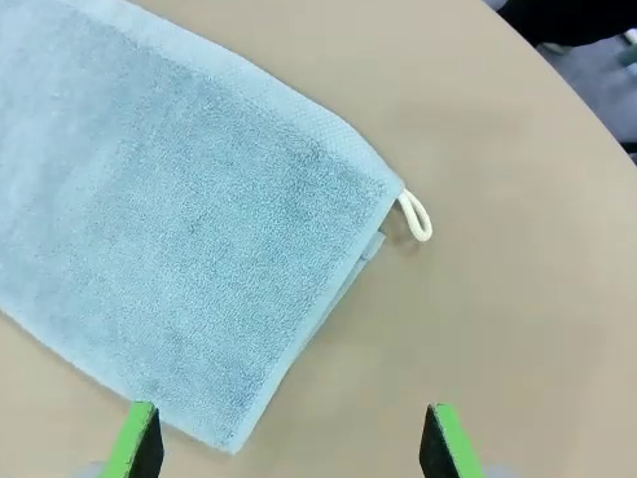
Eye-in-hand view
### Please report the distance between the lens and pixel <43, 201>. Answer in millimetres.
231 millimetres.

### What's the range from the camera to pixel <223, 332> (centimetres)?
24.4 centimetres.

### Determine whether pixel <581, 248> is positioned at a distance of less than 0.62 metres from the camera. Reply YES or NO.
YES.

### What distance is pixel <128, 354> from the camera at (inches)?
9.3 inches.

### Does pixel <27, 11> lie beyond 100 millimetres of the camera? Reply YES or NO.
YES.

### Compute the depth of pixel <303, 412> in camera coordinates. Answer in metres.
0.250 metres.

